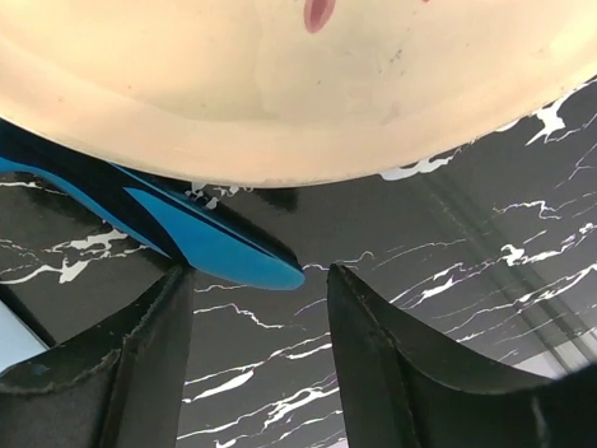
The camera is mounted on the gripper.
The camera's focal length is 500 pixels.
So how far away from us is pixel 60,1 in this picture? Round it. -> 7 centimeters, roughly.
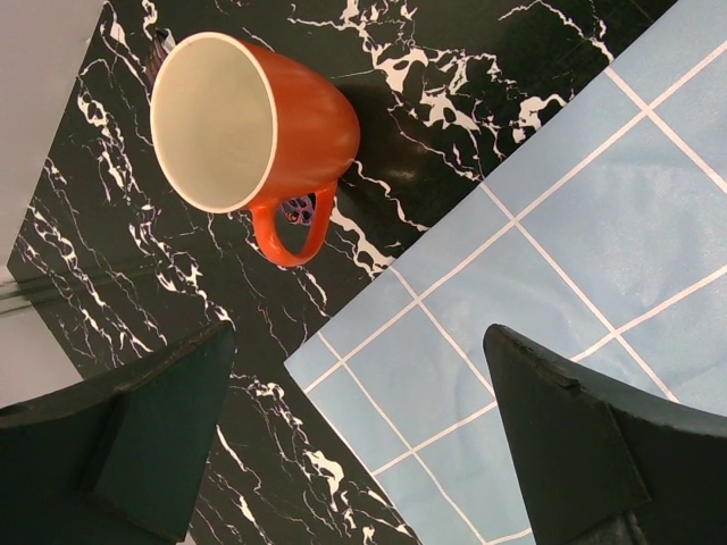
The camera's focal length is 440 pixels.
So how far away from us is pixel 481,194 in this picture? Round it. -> 26 centimeters, roughly.
